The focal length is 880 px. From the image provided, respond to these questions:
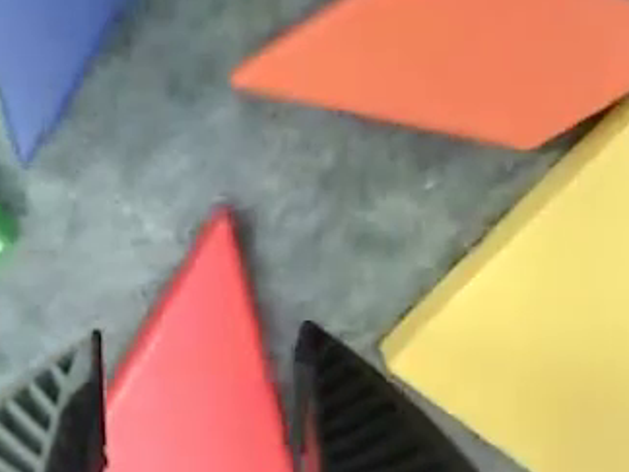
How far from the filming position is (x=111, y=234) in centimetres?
14.7

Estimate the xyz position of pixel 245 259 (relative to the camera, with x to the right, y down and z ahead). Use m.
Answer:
(-0.012, 0.004, 0.153)

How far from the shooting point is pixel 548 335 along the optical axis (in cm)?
16.0

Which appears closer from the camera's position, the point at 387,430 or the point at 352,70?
the point at 387,430

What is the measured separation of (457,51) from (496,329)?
50mm

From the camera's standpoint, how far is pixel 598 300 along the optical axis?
158 mm

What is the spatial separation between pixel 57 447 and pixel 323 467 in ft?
0.100

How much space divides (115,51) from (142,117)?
0.011 meters

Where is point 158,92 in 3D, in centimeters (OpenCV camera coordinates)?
(-2.5, -2.3, 13.8)

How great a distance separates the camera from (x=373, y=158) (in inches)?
5.79

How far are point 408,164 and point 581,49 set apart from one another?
0.030 m

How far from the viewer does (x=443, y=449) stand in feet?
0.342

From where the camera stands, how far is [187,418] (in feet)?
0.513

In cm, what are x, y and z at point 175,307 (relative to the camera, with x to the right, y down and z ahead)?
(-2.3, 1.2, 14.7)

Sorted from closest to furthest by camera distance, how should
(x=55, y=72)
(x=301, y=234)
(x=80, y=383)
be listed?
(x=80, y=383) → (x=55, y=72) → (x=301, y=234)

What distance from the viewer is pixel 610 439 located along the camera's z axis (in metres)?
0.172

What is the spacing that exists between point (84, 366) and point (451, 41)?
70mm

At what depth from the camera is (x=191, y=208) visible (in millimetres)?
147

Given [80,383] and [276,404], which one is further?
[276,404]

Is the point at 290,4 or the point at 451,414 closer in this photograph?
the point at 290,4

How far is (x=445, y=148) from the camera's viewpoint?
0.148 meters

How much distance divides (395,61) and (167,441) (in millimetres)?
78

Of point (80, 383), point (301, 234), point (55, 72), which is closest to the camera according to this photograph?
point (80, 383)
